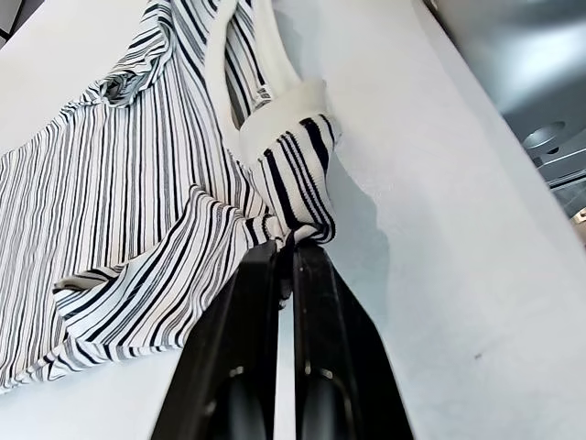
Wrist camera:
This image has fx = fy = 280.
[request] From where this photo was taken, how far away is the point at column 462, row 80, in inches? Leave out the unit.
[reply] 5.9
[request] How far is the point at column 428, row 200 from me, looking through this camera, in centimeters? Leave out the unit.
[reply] 13.8
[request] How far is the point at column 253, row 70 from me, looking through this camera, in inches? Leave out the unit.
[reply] 6.8
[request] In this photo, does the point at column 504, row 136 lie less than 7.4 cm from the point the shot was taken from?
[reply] No
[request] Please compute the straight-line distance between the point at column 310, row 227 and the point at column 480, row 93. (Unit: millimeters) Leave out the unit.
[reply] 126
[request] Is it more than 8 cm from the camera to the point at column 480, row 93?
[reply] Yes
